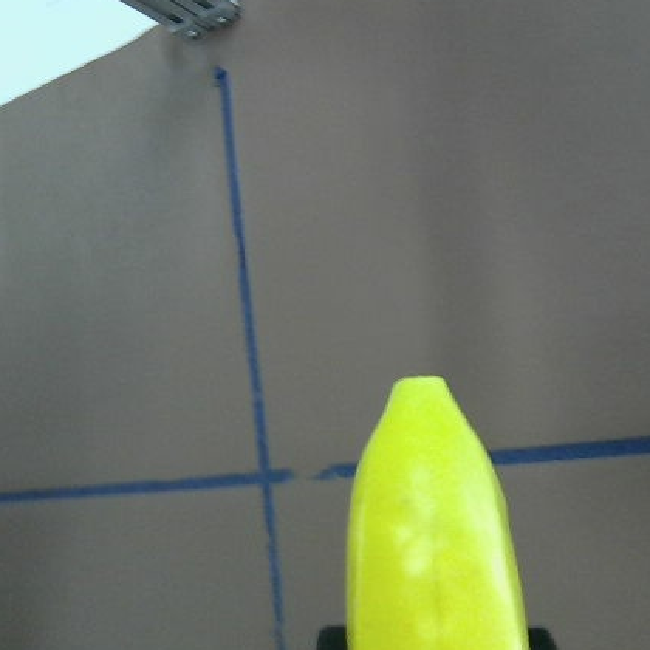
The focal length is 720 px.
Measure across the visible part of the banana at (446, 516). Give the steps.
Actual size ≈ 3.1 cm
Edge pixels: (350, 516), (506, 516)
Size in pixels = 506 - 350 = 156 px
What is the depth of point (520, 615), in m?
0.131
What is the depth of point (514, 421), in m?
0.455
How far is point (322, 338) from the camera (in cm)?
53.3
